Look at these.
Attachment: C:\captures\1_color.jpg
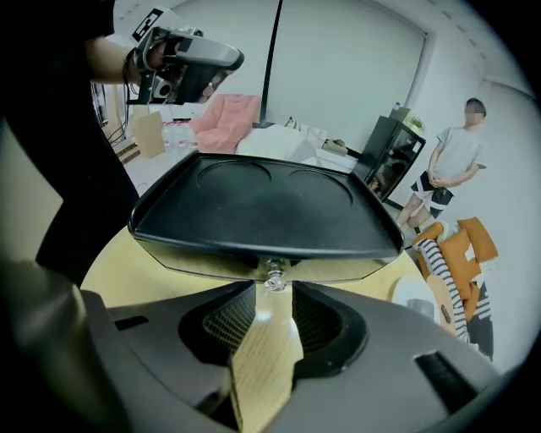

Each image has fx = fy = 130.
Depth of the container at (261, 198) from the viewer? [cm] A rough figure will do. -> 11 cm
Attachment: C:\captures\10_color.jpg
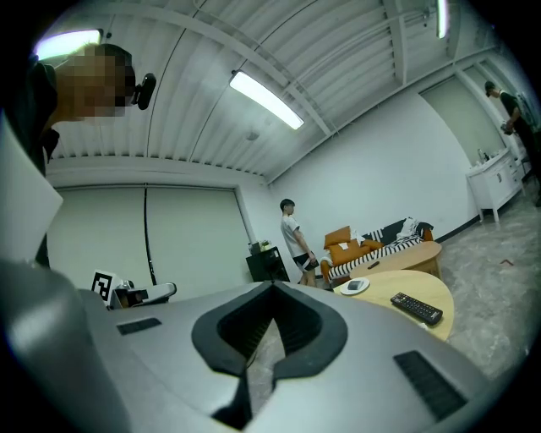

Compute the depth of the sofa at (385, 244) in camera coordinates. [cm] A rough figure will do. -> 166 cm
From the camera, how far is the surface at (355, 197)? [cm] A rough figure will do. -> 215 cm
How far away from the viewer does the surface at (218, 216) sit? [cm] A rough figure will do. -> 228 cm
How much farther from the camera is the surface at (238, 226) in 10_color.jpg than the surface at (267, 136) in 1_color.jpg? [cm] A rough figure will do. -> 120 cm
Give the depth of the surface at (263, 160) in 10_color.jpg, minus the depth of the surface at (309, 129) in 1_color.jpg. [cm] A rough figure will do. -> 133 cm
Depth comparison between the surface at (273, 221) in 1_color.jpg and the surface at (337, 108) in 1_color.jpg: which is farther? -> The surface at (337, 108) in 1_color.jpg
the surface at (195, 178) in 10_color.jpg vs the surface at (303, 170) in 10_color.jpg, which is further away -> The surface at (303, 170) in 10_color.jpg
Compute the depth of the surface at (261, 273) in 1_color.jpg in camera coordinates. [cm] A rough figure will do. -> 10 cm
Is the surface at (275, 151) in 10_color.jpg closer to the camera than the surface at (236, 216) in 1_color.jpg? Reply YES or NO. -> NO
